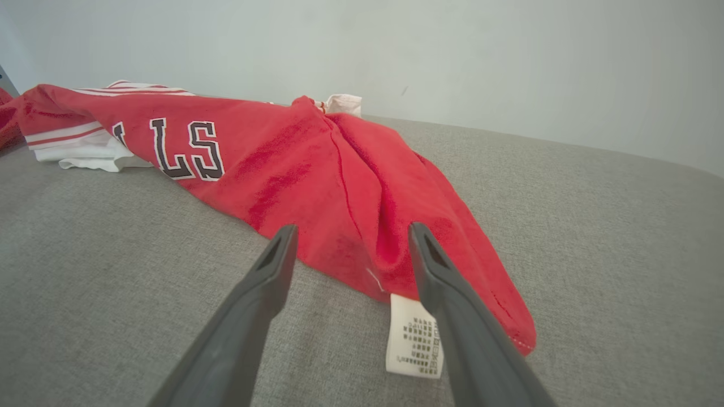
Range to point (341, 78) in mm? Digits only.

549

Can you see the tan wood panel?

No

how far away is point (314, 207) from the camera in this shot
Use mm. Digits only.

181

closer to camera: point (289, 137) or the red hem at (362, 249)? Answer "skip" if you can't see it.

red hem at (362, 249)

